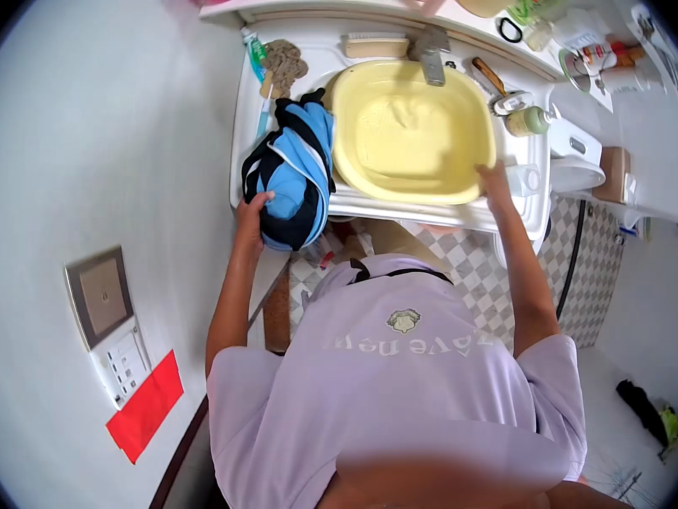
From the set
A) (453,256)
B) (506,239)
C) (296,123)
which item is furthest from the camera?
(453,256)

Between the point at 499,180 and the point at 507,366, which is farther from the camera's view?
the point at 499,180

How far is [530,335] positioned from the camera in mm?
316

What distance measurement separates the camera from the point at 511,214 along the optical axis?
0.397 meters

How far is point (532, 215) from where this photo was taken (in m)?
0.558

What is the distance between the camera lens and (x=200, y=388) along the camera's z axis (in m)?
0.372

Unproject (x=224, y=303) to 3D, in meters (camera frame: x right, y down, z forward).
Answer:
(-0.191, 0.080, 0.401)

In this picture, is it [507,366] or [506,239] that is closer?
[507,366]

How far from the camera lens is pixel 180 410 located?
307mm

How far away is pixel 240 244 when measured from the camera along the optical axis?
42.5 cm

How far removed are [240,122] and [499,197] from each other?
1.837 feet

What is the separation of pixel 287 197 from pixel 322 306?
0.660 feet

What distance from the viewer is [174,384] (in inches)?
12.09

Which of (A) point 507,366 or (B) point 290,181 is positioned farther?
(B) point 290,181

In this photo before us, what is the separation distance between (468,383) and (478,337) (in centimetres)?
5.6

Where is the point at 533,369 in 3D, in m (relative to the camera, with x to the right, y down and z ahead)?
(0.229, 0.132, 0.220)

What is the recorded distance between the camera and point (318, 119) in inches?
17.54

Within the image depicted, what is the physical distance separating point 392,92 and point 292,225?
1.413 feet

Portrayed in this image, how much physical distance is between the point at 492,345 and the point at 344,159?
1.378 feet

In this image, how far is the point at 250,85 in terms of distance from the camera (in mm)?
484

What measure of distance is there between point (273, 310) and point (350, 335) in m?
1.331

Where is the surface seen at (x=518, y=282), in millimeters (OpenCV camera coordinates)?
(311, 46, 374)

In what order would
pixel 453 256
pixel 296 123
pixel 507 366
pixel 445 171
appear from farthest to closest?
1. pixel 453 256
2. pixel 445 171
3. pixel 296 123
4. pixel 507 366
